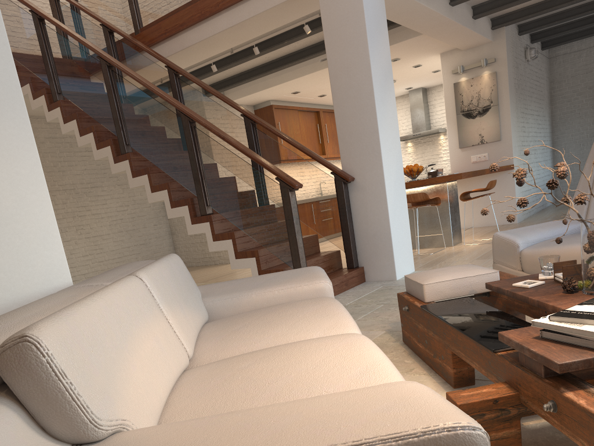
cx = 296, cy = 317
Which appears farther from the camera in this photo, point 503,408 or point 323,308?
point 323,308

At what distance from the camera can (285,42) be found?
6.52m

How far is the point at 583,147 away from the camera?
10130 millimetres

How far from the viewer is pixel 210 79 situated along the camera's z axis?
8210 mm

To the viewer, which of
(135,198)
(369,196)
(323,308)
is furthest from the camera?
(135,198)

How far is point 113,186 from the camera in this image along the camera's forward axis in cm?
905

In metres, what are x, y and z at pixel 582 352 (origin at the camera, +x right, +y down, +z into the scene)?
(0.78, 0.10, 1.38)

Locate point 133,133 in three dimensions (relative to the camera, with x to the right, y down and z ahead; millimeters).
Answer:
(-1692, -1892, 5221)

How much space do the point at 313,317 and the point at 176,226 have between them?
8390 millimetres

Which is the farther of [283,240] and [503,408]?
[283,240]

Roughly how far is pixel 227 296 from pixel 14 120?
1222 millimetres

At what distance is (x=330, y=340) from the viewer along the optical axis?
1.75 metres

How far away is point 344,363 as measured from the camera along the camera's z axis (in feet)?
4.80

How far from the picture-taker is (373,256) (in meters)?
5.07

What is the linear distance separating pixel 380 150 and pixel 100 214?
19.3ft

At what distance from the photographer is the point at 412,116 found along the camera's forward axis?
11.0 metres

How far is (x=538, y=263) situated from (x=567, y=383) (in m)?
1.74

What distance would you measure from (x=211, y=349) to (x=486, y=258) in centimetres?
419

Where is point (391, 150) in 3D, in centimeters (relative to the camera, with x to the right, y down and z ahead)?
(91, -161, 488)

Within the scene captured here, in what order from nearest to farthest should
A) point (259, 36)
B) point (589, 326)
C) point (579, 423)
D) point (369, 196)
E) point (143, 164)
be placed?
point (579, 423) < point (589, 326) < point (369, 196) < point (143, 164) < point (259, 36)

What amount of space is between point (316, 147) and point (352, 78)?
6217mm

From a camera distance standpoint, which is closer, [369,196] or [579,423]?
[579,423]

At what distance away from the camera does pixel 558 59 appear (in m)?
9.97
